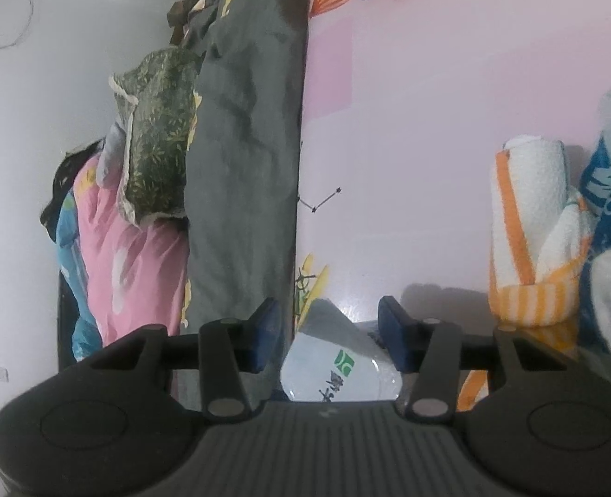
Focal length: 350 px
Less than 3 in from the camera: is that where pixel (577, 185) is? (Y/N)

N

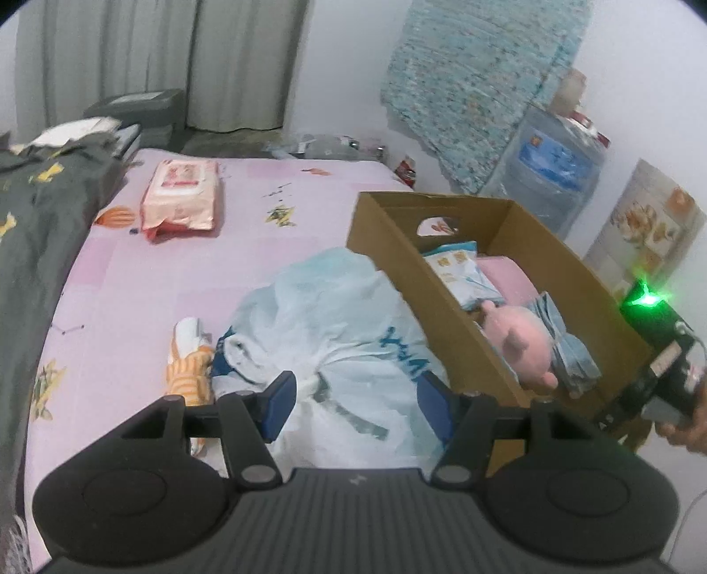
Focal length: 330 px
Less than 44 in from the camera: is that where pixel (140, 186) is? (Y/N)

Y

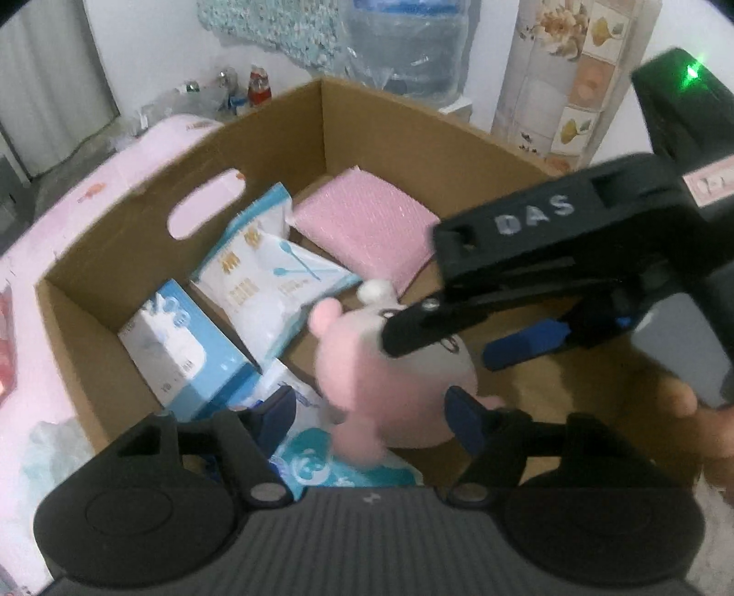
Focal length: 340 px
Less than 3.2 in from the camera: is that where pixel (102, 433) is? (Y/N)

N

